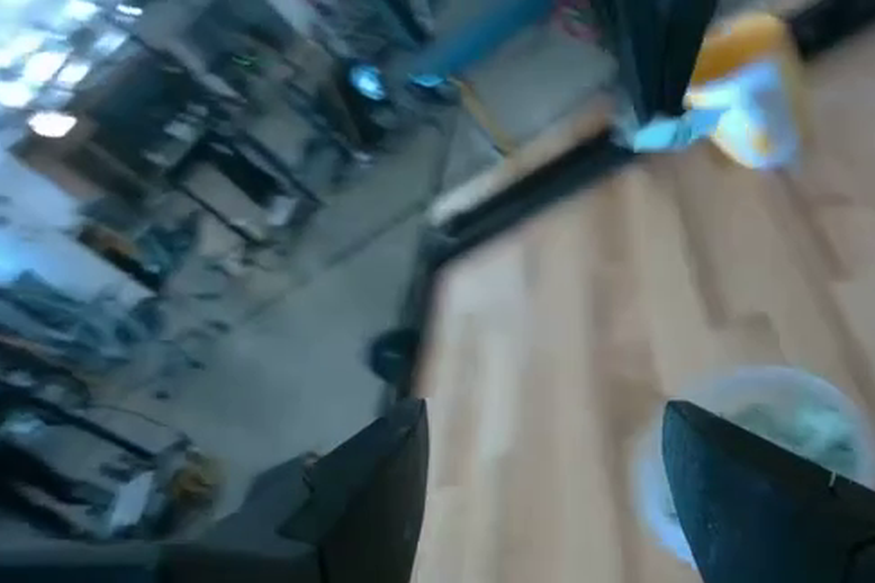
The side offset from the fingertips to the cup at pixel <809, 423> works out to 5 in right.
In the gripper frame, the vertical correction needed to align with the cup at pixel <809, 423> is 3 in down.
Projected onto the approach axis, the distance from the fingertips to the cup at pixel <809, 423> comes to 5 in.
